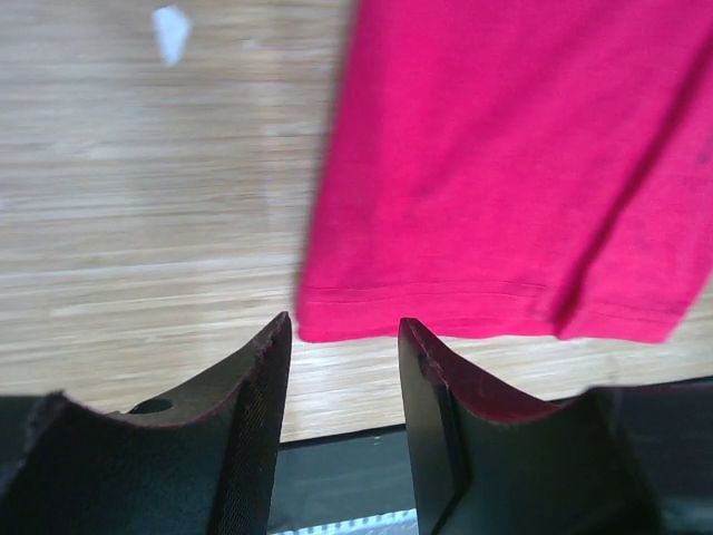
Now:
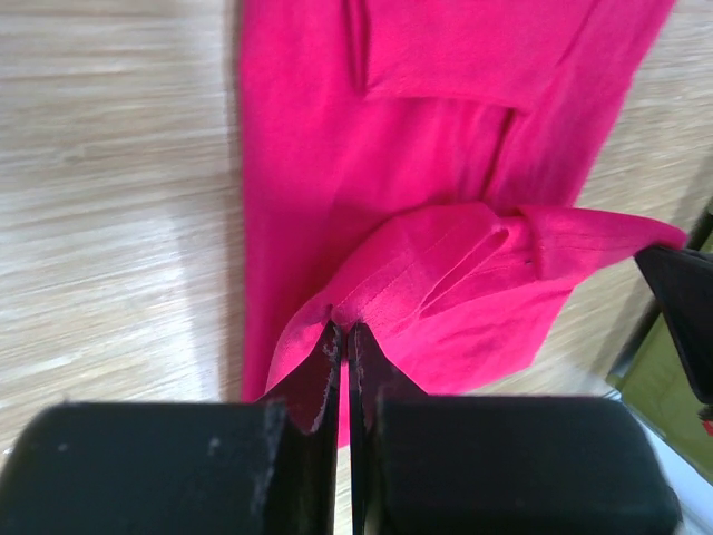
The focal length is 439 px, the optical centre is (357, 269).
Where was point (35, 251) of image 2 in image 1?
out of view
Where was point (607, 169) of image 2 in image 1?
out of view
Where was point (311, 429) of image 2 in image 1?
on the gripper
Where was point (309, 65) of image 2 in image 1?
out of view
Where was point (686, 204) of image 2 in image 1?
out of view
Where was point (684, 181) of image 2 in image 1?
out of view
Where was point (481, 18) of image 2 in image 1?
out of view
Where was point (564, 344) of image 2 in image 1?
out of view
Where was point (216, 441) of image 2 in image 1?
on the gripper
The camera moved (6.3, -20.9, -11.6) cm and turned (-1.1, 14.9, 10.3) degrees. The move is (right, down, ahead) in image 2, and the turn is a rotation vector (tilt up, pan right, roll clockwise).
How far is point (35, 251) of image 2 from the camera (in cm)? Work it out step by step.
Match in image 1: out of view, so can't triangulate
Depth by eye ≈ 14.2 cm
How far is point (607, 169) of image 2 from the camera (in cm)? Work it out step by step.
Match in image 1: out of view, so can't triangulate
Depth by eye ≈ 29.1 cm
